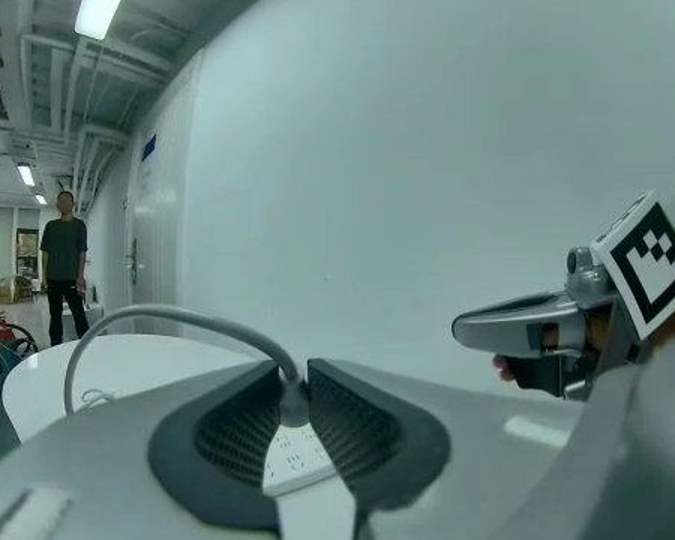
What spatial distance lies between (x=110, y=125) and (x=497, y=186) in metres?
2.770

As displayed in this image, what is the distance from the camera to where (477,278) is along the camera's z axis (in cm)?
35.5

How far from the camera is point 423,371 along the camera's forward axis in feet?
1.317

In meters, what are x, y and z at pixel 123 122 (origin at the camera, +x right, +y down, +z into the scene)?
(-1.897, -1.347, 1.235)

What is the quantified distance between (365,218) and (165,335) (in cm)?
110.3

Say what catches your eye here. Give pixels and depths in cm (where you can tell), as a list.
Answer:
- person [66,258]
- strip [294,455]: 26.2 cm

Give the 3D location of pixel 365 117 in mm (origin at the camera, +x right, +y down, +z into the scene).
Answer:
(68, -309, 412)

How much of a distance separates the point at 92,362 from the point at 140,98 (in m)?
2.057

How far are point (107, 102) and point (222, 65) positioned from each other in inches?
61.21

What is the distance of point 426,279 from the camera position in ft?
1.291

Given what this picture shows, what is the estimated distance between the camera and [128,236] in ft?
3.837

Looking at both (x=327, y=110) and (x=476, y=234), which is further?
(x=327, y=110)

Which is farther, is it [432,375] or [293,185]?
[293,185]

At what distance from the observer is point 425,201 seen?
0.384m

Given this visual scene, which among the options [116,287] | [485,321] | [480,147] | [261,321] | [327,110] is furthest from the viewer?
[116,287]

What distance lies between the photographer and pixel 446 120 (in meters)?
0.347

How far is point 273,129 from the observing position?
522 mm

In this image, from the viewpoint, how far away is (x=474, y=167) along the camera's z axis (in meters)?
0.340
